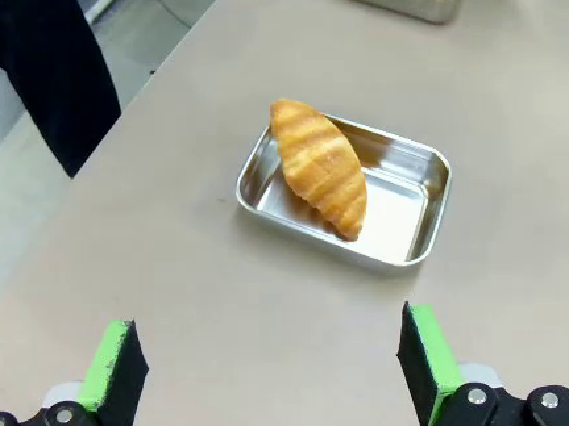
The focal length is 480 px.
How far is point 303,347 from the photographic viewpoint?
418 millimetres

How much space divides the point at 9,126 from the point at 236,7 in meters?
1.514

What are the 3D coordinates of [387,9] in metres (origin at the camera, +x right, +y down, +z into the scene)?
(0.147, -0.281, 0.614)

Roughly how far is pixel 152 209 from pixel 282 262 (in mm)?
147

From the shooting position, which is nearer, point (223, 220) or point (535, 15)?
point (223, 220)

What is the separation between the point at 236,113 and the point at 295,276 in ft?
0.678

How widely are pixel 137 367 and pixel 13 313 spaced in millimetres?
383

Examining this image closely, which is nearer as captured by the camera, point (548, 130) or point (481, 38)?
point (548, 130)

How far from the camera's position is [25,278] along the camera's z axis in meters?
0.452

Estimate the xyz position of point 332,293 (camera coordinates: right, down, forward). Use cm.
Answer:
(4.5, 7.5, 43.9)

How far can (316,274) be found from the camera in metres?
0.449

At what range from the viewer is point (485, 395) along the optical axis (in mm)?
98

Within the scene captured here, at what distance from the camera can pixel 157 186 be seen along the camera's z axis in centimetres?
49.8

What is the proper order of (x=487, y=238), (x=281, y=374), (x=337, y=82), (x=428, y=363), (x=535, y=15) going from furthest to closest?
(x=535, y=15)
(x=337, y=82)
(x=487, y=238)
(x=281, y=374)
(x=428, y=363)

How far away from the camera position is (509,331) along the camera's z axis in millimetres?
415

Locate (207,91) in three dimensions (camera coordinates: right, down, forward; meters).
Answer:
(-0.092, -0.146, 0.555)

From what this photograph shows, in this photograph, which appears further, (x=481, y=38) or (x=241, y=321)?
(x=481, y=38)

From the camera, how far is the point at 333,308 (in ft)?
1.423

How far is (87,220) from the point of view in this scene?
0.481m

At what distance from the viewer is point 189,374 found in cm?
40.8

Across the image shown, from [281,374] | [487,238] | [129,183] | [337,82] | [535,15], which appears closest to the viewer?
[281,374]

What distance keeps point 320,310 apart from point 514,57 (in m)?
0.430

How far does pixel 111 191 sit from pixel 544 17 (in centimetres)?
65.6
